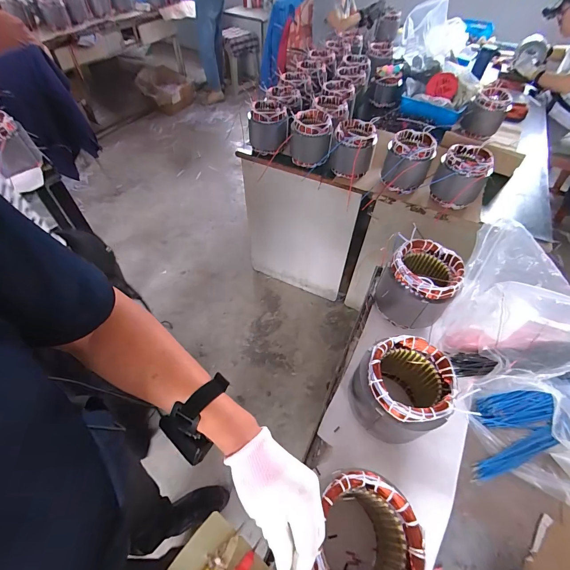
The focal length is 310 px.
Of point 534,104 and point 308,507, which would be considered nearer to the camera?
point 308,507

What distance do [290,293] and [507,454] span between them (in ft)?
4.43

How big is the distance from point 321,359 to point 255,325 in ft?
1.30

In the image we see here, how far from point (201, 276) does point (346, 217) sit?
3.196 feet

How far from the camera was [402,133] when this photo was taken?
1.14 m

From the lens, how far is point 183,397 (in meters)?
0.36

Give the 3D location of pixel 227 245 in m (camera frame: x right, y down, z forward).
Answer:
(-0.368, -0.250, 1.960)

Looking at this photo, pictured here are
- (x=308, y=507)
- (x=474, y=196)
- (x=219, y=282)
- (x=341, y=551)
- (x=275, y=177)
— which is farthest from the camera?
(x=219, y=282)

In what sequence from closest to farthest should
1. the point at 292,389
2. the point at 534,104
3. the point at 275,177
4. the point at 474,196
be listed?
the point at 474,196
the point at 275,177
the point at 292,389
the point at 534,104

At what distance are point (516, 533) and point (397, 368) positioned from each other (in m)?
0.31

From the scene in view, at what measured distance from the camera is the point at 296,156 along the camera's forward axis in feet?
4.16

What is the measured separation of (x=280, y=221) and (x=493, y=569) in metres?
1.38

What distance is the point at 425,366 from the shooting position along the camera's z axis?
55.3 centimetres

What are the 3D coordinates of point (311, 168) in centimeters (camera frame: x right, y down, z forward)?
(10.8, -47.5, 125.7)

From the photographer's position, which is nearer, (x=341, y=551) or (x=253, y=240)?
(x=341, y=551)

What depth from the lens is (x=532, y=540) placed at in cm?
50.6

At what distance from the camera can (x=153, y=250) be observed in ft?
7.04

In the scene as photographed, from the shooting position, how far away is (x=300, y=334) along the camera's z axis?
1.68m

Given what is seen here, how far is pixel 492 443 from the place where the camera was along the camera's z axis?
1.927 feet

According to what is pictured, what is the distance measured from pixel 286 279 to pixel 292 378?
593mm

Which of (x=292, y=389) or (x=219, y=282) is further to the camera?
(x=219, y=282)

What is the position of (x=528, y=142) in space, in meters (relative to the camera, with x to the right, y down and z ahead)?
(1.354, -0.792, 1.712)

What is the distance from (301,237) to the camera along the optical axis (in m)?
1.59
